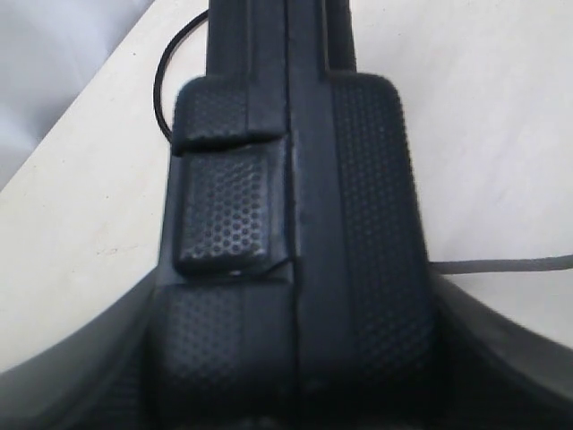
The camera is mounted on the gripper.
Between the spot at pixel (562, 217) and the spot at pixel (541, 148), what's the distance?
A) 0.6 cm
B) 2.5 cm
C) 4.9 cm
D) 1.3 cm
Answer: C
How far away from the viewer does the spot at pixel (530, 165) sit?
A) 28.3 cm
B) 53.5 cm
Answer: A
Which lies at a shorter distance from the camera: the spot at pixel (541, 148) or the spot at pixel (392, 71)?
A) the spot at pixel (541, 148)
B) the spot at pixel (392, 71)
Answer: A
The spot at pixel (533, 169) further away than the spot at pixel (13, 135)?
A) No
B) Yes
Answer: A
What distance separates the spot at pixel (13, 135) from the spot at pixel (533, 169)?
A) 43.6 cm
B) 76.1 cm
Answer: A
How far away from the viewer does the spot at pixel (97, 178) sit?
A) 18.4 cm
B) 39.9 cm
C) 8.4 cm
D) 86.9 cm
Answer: B
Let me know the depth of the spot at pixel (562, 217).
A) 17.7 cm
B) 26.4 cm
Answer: B
